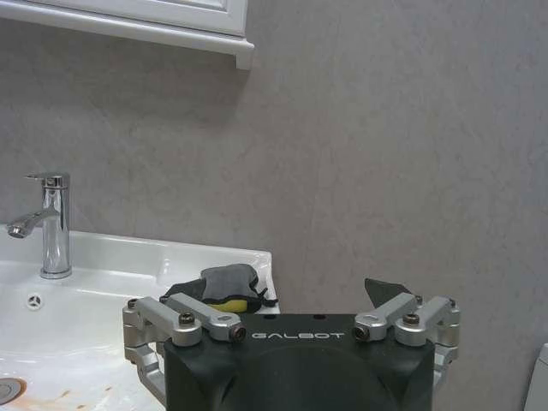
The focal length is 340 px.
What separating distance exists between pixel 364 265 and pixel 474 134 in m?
0.37

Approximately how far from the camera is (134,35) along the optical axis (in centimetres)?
53.7

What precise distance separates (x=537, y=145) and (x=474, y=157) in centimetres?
14.5

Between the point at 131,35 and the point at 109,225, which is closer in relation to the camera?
the point at 131,35

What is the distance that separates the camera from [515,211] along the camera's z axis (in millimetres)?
742

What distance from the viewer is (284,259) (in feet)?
2.37

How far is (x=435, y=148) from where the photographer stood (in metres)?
0.71

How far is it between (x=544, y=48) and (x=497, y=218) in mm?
369

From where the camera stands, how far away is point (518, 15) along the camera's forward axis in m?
0.68

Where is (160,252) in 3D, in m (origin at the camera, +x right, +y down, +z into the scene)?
(-0.217, 0.089, 0.663)

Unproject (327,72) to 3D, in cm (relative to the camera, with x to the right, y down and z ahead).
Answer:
(11.7, -27.3, 66.9)

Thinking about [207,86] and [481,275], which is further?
[481,275]

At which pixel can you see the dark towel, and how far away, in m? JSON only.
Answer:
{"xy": [224, 288], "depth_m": 0.540}

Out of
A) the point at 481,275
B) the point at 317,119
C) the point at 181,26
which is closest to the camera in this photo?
the point at 181,26

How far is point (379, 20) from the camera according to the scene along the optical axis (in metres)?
0.66

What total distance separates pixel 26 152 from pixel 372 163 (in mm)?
690

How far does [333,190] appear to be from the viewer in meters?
0.71

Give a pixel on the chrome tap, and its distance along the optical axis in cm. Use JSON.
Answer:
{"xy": [50, 224], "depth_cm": 58.0}

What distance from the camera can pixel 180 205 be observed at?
2.232 feet
